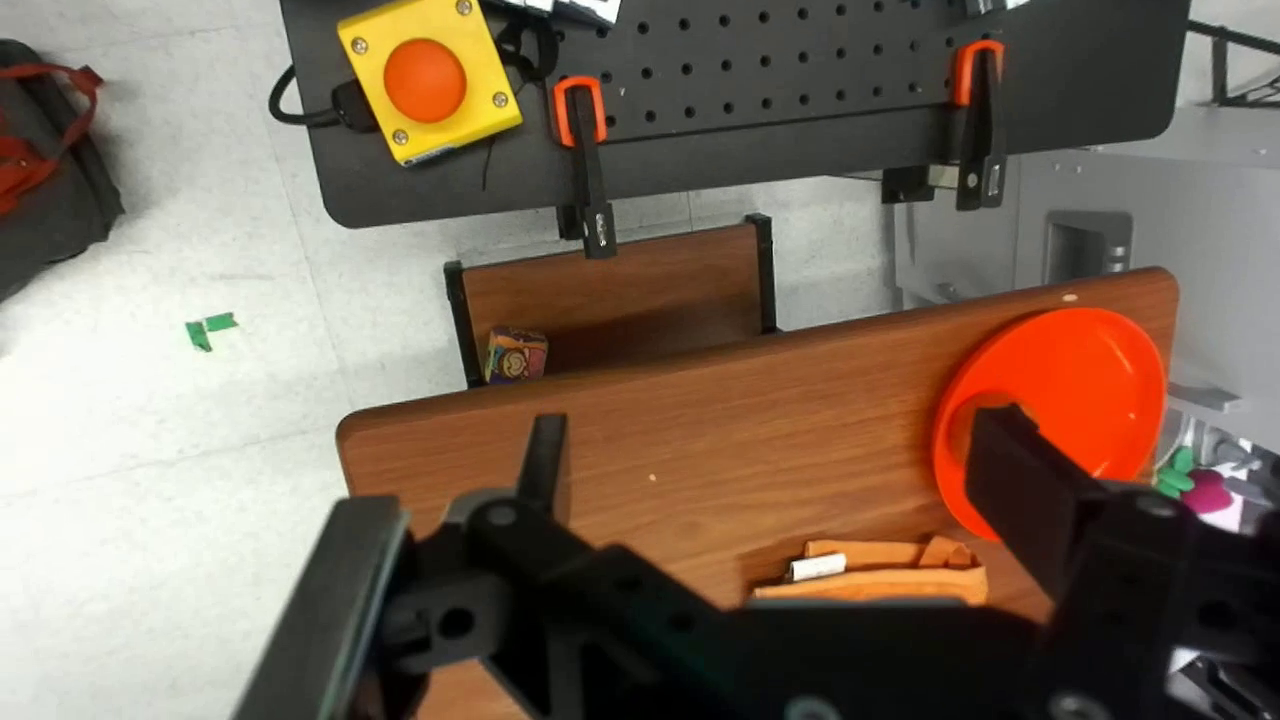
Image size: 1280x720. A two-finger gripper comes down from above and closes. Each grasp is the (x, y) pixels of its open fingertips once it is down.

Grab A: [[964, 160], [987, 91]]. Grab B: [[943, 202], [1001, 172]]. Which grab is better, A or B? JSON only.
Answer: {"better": "B", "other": "too_narrow"}

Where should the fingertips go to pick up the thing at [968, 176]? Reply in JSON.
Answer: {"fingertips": [[944, 132], [1006, 121]]}

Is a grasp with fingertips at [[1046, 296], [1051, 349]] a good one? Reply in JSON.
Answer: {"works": true}

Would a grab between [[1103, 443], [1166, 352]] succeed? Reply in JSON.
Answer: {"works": false, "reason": "off_balance"}

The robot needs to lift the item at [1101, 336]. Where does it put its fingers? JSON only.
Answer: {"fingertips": [[1058, 352], [1069, 291]]}

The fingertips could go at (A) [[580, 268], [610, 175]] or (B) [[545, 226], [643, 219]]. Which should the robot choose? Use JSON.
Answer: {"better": "B", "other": "slips"}

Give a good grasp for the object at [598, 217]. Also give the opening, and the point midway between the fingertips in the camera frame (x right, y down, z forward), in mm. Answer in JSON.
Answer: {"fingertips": [[556, 172], [614, 164]], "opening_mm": 37, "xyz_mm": [-36, -122, 458]}

